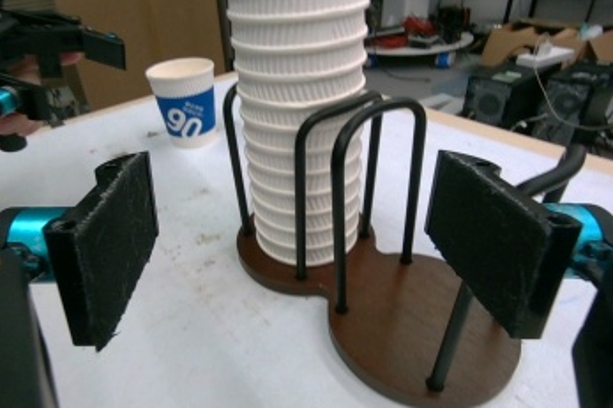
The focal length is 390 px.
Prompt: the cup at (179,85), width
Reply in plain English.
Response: A grasp on the cup at (179,85) requires a jaw opening of about 2.4 inches.

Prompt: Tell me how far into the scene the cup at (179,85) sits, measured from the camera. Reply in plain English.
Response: The estimated depth of the cup at (179,85) from the camera is 16.8 inches.

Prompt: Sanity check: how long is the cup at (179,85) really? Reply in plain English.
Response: A ruler laid along the cup at (179,85) would read about 4.5 inches.

